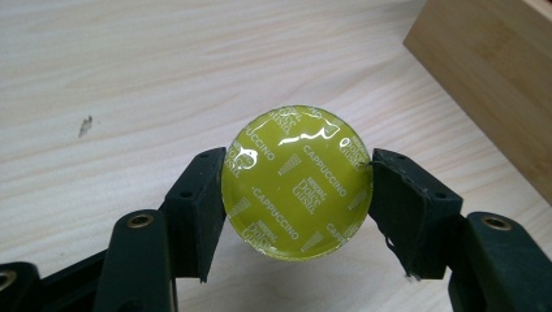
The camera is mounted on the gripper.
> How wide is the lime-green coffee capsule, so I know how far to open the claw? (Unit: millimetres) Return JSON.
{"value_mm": 47}
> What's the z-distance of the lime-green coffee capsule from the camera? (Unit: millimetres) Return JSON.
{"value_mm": 84}
